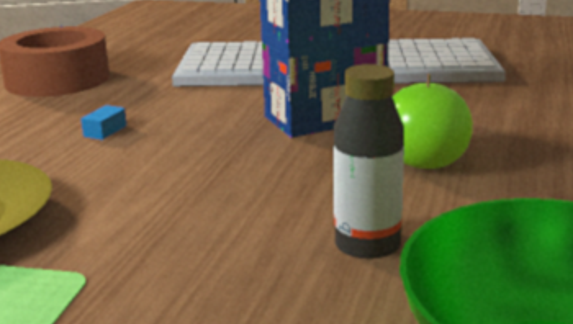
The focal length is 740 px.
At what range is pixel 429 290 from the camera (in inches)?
15.53

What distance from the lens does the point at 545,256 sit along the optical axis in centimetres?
42.7

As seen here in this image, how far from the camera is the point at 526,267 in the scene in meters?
0.43

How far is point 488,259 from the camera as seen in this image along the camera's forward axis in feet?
1.40

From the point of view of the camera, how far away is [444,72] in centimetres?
78.8

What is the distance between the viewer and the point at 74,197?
0.57 metres

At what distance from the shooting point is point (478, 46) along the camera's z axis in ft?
2.83

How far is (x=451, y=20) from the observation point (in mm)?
1049

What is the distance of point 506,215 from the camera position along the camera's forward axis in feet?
1.41
